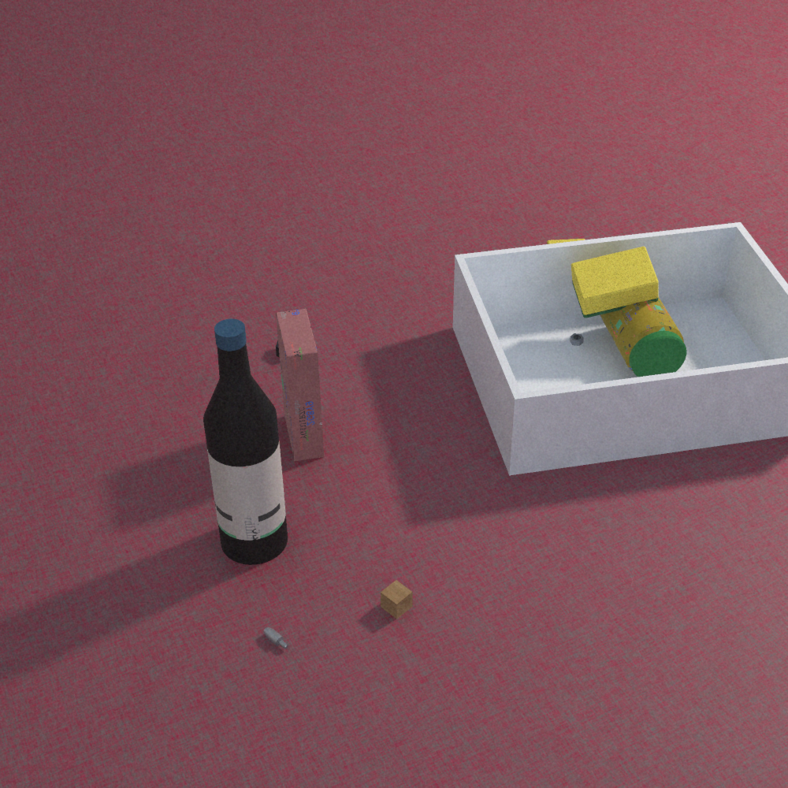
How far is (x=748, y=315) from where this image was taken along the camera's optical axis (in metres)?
1.665

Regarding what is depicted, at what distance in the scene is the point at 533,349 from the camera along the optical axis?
1.654m

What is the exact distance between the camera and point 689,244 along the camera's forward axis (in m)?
1.672

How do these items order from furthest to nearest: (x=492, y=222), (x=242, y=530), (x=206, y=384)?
(x=492, y=222)
(x=206, y=384)
(x=242, y=530)

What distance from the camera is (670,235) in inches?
65.18

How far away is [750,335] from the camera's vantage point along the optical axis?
1.668 metres

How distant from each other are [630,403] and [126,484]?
23.75 inches

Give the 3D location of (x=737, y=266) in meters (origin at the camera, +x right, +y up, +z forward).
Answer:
(0.470, 0.174, 1.680)

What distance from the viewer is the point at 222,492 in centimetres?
130.3

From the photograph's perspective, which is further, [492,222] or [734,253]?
[492,222]

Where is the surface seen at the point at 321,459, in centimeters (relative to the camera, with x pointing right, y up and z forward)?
(-8.9, -7.9, 149.7)

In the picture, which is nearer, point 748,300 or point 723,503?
point 723,503

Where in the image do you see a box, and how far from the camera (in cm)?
[300,384], 141.8 cm

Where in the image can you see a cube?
(396,599)

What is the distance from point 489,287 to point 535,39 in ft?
3.121

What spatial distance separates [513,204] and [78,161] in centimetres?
73.3

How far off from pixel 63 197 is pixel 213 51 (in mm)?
569

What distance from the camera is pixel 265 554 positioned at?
1360 millimetres

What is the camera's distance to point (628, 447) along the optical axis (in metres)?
1.480
